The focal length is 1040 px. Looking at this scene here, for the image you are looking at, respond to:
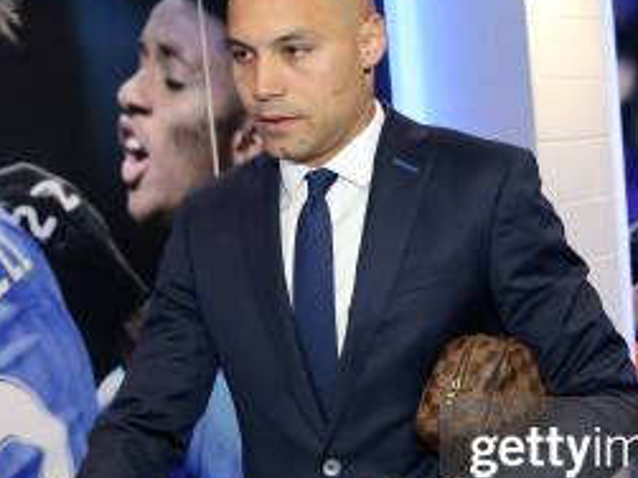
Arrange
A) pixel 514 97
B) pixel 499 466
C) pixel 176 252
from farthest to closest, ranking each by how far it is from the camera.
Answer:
pixel 514 97 → pixel 176 252 → pixel 499 466

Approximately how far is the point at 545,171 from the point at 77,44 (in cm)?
198

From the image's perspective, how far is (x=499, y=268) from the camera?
1.26 meters

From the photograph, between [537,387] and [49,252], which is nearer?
[537,387]

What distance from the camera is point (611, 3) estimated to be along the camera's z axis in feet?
22.9

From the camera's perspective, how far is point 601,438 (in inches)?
45.7

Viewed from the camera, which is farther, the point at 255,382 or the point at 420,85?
the point at 420,85

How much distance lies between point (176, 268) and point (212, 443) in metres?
2.23

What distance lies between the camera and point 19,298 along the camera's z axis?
3109mm

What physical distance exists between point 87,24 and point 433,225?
2313 millimetres

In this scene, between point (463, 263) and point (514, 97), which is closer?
point (463, 263)

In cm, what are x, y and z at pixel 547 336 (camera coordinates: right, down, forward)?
(27, 12, 123)

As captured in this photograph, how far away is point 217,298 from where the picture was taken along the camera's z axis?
1.36 m

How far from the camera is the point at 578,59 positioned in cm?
448

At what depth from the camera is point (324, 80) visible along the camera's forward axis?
1277mm

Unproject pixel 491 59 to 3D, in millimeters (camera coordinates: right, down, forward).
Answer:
(703, -726, 4287)

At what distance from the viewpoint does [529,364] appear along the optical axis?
48.4 inches

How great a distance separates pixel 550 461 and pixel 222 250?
0.50 m

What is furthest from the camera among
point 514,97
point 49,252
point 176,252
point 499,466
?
point 514,97

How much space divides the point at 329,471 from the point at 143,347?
0.34m

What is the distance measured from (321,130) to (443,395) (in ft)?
1.17

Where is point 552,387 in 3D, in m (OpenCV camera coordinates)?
(0.28, 0.18, 1.24)

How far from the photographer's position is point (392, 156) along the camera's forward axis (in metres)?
1.34
